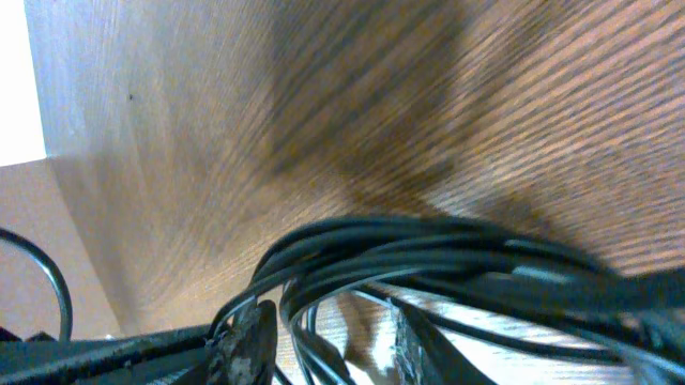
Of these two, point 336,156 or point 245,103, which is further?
point 245,103

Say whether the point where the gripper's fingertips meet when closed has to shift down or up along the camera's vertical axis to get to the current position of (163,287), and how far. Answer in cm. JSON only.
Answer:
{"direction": "down", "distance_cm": 6.7}

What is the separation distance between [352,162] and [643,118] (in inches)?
3.15

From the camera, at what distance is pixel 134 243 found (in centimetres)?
40.6

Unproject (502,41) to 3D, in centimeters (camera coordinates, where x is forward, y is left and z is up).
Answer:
(8.1, -3.8, 3.5)

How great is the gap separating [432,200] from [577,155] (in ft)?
0.13

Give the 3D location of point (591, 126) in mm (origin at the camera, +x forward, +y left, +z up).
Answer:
(74, -54, 14)

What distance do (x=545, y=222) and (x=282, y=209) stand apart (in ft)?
0.37

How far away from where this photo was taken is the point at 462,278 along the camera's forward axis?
9.7 centimetres

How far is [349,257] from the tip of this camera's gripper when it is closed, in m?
0.02

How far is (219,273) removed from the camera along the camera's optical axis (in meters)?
0.24

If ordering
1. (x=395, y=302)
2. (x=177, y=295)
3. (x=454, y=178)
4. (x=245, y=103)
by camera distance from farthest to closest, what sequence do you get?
(x=177, y=295)
(x=245, y=103)
(x=395, y=302)
(x=454, y=178)

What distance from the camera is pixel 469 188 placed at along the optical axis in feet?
0.32

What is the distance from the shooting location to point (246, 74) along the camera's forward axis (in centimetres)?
15.6

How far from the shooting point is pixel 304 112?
136 mm

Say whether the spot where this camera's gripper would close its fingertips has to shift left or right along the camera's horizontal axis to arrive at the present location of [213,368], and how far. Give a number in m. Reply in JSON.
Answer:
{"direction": "left", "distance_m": 0.021}

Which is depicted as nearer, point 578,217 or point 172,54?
point 578,217

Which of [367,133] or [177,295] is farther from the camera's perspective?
[177,295]

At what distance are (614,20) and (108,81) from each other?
0.35 metres

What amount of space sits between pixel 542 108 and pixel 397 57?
0.04 metres

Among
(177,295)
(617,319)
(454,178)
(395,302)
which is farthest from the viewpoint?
(177,295)

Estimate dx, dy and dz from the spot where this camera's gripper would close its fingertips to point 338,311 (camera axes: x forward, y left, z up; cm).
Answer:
(6.4, 0.0, -2.0)

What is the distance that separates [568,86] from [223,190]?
17.7cm

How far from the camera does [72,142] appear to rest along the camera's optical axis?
507 mm

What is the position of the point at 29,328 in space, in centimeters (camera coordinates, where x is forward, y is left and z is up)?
(63.8, 57.4, -25.5)

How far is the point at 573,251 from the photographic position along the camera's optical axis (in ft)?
0.27

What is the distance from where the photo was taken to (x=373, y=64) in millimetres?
108
